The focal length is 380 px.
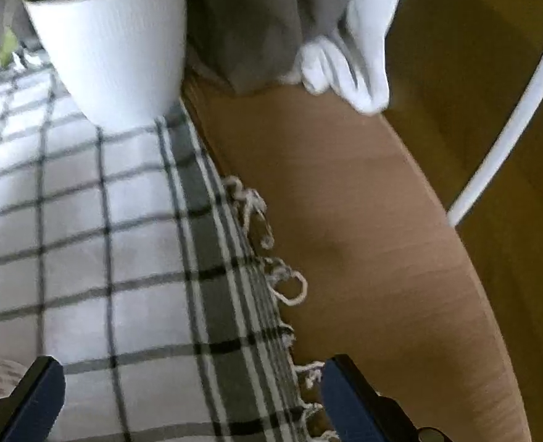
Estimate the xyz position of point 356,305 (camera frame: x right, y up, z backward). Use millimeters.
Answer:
(65, -61, -278)

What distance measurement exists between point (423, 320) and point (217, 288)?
6.44 inches

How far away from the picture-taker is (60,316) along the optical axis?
241mm

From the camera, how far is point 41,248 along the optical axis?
0.886 ft

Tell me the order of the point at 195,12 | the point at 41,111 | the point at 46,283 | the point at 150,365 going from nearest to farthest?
1. the point at 150,365
2. the point at 46,283
3. the point at 41,111
4. the point at 195,12

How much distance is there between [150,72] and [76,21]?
0.088m

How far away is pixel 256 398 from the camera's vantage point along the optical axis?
22.7cm

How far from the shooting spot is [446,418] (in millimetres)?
235

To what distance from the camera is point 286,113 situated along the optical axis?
392 millimetres

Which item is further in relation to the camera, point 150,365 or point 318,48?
point 318,48

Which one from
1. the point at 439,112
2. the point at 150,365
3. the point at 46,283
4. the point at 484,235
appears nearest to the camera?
the point at 150,365

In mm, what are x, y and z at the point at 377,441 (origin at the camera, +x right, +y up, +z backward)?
(27, -49, -75)

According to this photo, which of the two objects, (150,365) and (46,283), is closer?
(150,365)

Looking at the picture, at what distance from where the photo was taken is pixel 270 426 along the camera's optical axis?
8.55 inches

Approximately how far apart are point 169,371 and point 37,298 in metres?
0.120

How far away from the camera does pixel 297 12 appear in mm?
325

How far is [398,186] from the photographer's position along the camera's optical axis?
0.352 m

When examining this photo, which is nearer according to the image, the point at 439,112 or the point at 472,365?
the point at 472,365

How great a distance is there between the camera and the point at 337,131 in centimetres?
38.4

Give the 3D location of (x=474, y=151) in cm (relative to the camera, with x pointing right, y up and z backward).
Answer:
(17.6, 6.1, -28.9)

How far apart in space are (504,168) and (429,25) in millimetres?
140

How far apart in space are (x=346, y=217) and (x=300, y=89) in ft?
0.581
